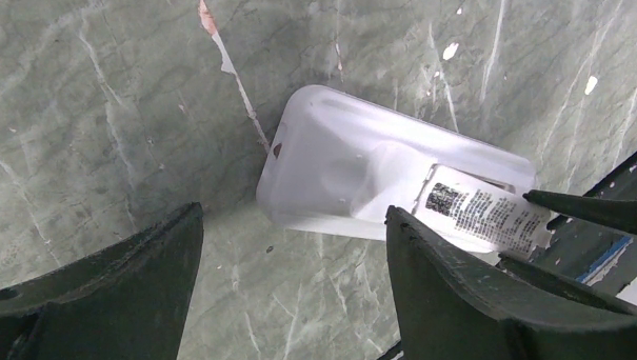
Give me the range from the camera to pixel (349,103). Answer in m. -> 0.147 m
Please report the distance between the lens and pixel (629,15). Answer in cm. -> 23.0 cm
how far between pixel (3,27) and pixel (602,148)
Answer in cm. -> 29.2 cm
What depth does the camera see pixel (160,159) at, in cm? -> 13.9 cm
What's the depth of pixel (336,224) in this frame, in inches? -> 6.3 in
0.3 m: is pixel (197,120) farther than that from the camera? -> no
